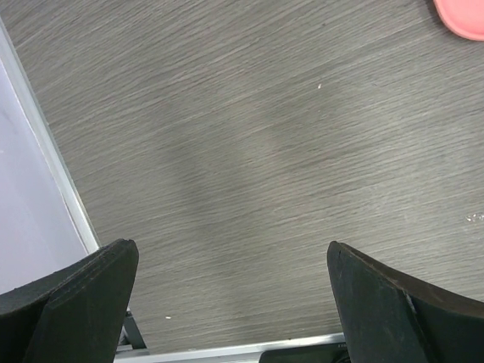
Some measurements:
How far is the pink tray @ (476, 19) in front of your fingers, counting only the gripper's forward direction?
For the fingertips to be even with the pink tray, the arm must advance 5.8 inches.
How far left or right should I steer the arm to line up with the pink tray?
Lining my fingers up with the pink tray takes a sideways move of 6.3 inches to the right.
